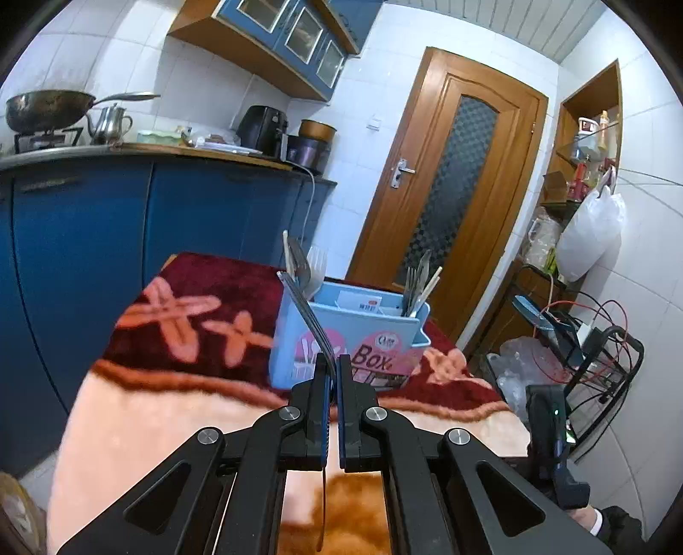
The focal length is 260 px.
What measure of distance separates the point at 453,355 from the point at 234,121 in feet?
4.916

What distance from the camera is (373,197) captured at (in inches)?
59.58

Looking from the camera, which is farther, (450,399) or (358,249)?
(358,249)

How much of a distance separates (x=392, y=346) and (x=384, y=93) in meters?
1.661

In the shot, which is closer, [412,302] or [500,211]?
[412,302]

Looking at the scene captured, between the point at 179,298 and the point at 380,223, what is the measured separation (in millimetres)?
1308

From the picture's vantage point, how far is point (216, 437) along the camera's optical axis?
0.061 m

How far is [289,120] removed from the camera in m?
1.527

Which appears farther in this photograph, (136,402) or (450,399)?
(450,399)

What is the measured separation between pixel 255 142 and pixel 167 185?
0.657 meters

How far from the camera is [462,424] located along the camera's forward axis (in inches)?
11.46

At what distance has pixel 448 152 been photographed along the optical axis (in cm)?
125.6

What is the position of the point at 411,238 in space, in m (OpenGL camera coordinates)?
(0.445, 0.316, -1.484)

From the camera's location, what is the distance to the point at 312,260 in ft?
0.936

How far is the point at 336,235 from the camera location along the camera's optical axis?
1.690 m

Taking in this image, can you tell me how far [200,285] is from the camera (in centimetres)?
39.1

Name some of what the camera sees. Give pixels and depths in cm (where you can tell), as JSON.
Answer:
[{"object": "wooden door", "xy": [448, 192], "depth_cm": 134.1}, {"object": "light blue utensil box", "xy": [345, 341], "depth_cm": 26.5}, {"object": "metal fork", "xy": [305, 307]}]

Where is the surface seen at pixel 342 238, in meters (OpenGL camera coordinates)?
(0.040, 0.345, -1.685)
